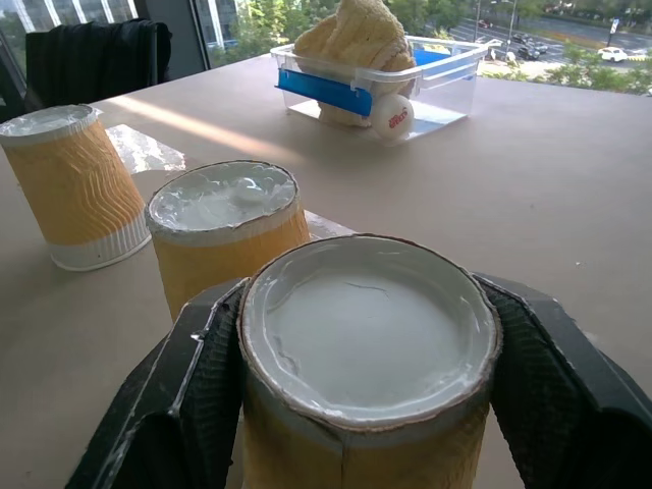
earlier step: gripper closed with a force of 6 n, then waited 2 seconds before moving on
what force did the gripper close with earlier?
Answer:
6 n
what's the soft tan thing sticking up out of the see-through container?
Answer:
it looks like a bunched-up cloth or towel.
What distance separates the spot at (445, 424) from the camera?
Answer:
I'd say 6.8 cm.
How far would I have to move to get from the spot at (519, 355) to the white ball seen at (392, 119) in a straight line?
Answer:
That's roughly 32.5 cm.
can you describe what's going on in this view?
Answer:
a black gripper is around an upside-down paper cup with a tan sleeve, and two similar cups stand on the table to the left. farther back there's a clear plastic box with a tan cloth in it and a white ball by it. behind the table, windows look out on trees and a road with cars.
